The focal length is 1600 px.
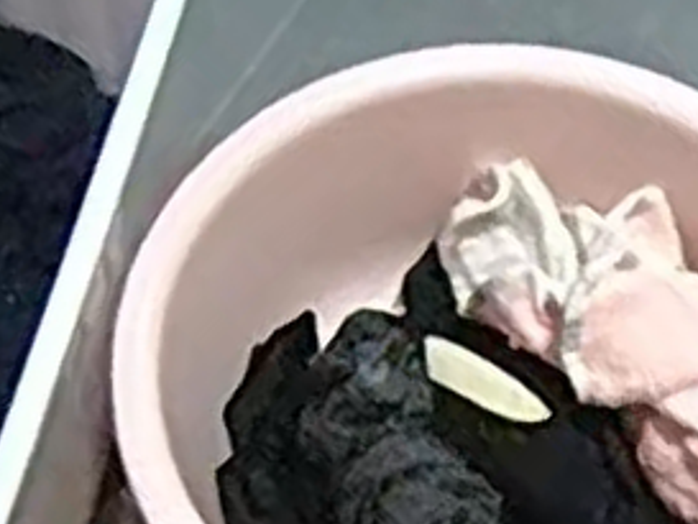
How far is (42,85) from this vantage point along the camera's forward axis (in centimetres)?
93.8

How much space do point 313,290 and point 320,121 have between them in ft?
0.376

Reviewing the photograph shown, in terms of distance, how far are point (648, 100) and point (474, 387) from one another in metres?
0.176

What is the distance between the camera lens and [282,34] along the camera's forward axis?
1084mm

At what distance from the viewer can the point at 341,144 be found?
2.835 feet

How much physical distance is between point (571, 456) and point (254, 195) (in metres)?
0.218

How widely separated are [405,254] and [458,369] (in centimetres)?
10.3

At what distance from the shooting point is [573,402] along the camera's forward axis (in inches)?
32.43

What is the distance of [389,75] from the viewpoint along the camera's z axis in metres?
0.863

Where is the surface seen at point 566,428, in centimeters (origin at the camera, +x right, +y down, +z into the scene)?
(11.2, 8.6, 82.5)

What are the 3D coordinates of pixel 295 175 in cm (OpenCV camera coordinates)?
(-2.9, -4.7, 86.8)

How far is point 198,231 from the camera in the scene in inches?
33.60

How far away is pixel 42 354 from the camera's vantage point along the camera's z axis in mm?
648

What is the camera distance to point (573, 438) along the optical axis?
2.709 ft

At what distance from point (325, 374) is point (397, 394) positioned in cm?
5.0

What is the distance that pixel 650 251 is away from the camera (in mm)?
851

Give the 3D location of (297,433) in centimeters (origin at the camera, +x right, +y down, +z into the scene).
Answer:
(-2.7, 9.2, 84.9)
